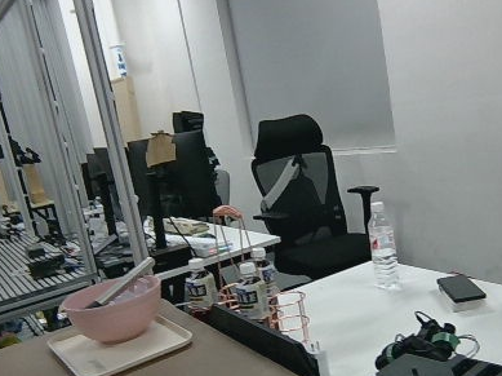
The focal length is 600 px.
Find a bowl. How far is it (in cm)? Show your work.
Position in the image: (119, 322)
Edge pixels: (70, 318), (158, 303)
Size in pixels = √((158 − 70)² + (318 − 303)²) = 89 px
Physical size ≈ 16.9 cm
Distance = focal length × physical size ÷ size in pixels = 600 × 16.9 ÷ 89 = 113.9 cm
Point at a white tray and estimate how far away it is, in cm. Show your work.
Position in the image: (93, 361)
Edge pixels: (59, 358), (189, 339)
Size in pixels = √((189 − 59)² + (358 − 339)²) = 131 px
Physical size ≈ 26.5 cm
Distance = focal length × physical size ÷ size in pixels = 600 × 26.5 ÷ 131 = 121.4 cm
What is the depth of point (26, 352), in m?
1.26
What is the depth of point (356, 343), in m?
1.27
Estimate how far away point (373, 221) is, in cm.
155.1
